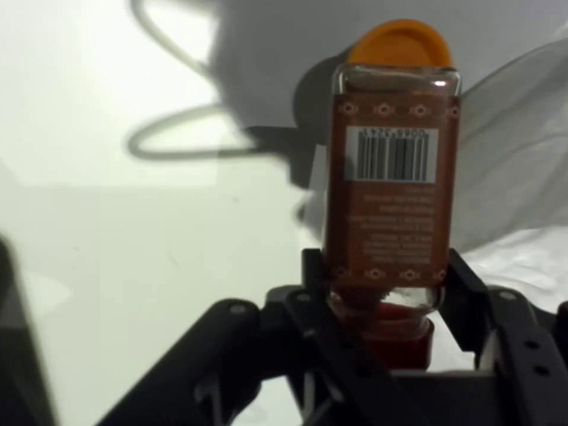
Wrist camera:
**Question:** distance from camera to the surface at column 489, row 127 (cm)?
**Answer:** ~27.0 cm

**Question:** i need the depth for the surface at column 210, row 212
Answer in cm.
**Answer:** ~29.2 cm

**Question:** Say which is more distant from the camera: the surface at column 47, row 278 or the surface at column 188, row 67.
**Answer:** the surface at column 47, row 278

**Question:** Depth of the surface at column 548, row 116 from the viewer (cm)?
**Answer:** ~26.6 cm

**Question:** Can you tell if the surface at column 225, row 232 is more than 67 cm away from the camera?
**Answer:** no

